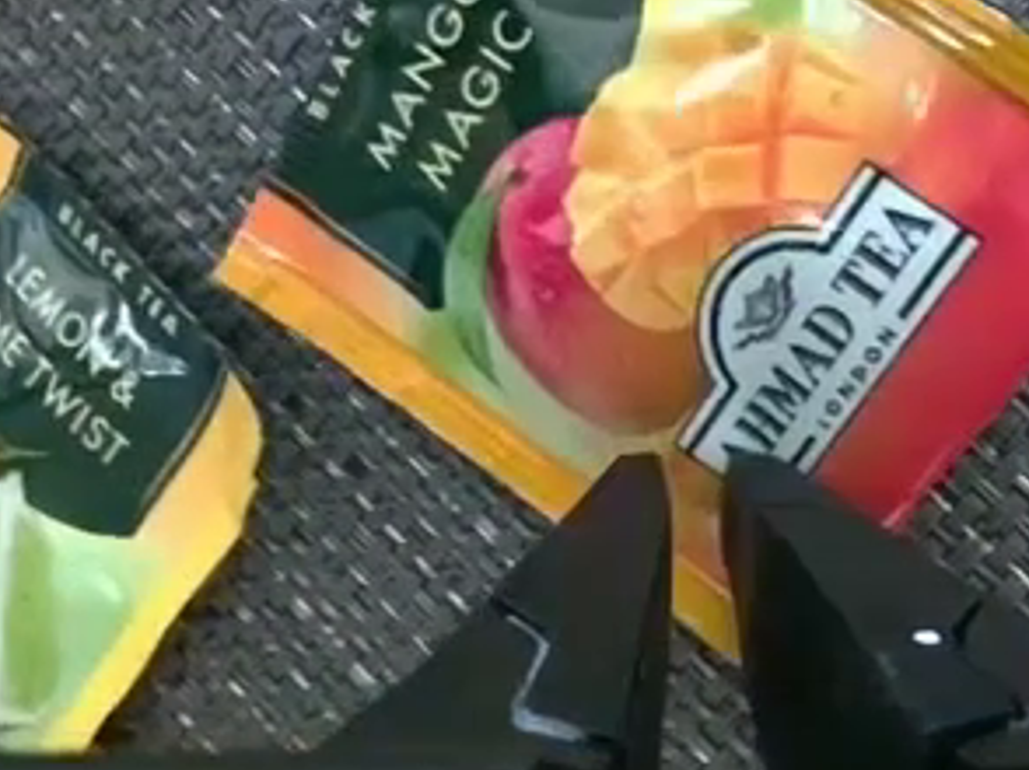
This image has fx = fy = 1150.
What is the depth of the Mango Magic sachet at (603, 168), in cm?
11.4
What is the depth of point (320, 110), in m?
0.12
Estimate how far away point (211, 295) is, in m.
0.13
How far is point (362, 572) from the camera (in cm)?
12.4
